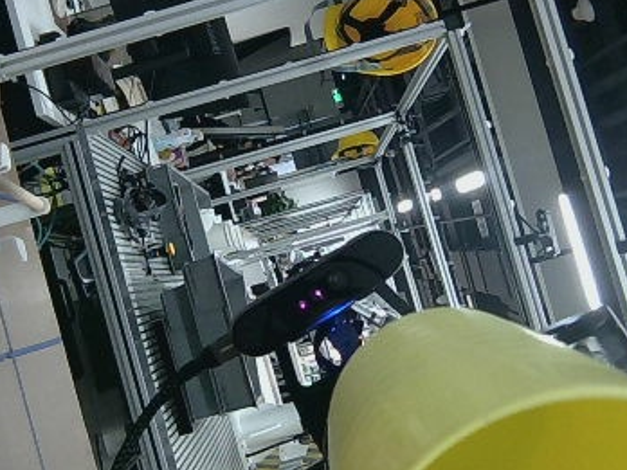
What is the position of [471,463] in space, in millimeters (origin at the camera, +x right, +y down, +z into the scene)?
(39, 57, 208)

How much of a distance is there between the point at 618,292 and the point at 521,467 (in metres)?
1.186

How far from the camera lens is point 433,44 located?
6.503 ft

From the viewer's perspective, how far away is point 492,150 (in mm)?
1941

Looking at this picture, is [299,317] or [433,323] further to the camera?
[299,317]

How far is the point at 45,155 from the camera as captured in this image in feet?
6.452

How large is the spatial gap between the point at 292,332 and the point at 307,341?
13 mm

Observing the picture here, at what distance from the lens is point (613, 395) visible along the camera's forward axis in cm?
13.3

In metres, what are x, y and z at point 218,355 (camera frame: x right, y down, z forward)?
(-0.049, 0.062, 0.427)

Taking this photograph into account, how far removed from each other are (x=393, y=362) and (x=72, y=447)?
1196 mm

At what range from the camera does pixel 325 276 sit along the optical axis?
0.368 metres

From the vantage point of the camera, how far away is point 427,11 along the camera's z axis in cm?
200.1

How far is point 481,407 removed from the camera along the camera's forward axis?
0.445 ft

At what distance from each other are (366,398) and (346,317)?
0.189m

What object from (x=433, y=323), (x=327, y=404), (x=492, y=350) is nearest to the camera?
(x=492, y=350)

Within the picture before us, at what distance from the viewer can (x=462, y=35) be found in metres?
1.906

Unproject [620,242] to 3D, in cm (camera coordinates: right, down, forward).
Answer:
(47.5, 1.1, 131.8)

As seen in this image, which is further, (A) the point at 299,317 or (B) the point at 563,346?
(A) the point at 299,317

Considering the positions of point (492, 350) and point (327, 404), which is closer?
point (492, 350)

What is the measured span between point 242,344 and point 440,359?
220mm

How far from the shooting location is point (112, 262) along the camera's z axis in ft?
6.254

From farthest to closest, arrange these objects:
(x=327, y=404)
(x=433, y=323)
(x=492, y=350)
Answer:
(x=327, y=404) > (x=433, y=323) > (x=492, y=350)

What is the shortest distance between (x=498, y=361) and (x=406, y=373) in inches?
0.91
